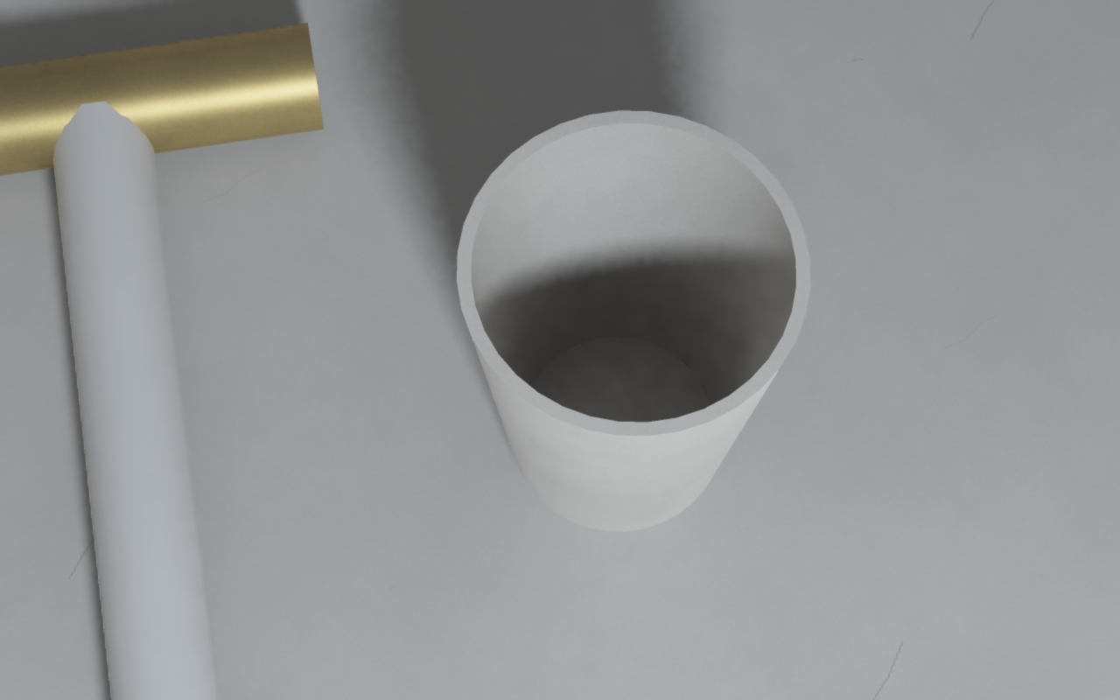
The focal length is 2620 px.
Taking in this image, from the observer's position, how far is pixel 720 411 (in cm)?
53.8

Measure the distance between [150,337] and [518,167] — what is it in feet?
0.380

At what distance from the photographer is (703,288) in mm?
610

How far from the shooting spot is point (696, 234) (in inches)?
23.37

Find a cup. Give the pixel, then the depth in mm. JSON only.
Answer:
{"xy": [630, 308], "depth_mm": 633}

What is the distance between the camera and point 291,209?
662 mm

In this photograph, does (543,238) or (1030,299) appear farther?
(1030,299)

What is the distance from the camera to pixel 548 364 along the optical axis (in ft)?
2.110

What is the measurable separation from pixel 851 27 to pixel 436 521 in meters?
0.172

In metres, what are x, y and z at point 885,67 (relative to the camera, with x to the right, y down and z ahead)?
(0.085, -0.073, 0.679)

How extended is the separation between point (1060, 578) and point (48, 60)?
11.00 inches

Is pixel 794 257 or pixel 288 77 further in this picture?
pixel 288 77

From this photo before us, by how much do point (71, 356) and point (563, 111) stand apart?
0.458ft

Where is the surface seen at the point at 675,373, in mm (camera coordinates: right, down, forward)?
(28, 6, 643)

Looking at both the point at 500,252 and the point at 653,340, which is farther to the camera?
the point at 653,340

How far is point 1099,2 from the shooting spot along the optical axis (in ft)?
2.256

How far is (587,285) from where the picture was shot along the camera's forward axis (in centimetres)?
62.1

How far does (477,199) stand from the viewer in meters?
0.555
